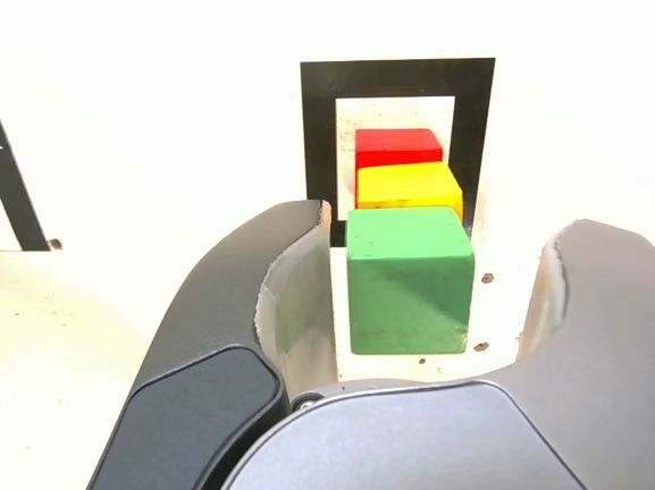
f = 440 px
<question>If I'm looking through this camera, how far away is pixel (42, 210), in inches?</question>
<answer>That's 10.5 inches.</answer>
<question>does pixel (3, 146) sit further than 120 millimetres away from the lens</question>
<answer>Yes.</answer>
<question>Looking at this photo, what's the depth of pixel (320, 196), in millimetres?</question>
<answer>248 millimetres from the camera.</answer>
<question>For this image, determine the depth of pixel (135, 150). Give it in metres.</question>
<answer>The depth is 0.243 metres.</answer>
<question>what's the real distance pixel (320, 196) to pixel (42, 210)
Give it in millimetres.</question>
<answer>approx 171 millimetres</answer>
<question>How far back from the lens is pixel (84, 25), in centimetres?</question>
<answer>About 21.5 centimetres from the camera.</answer>
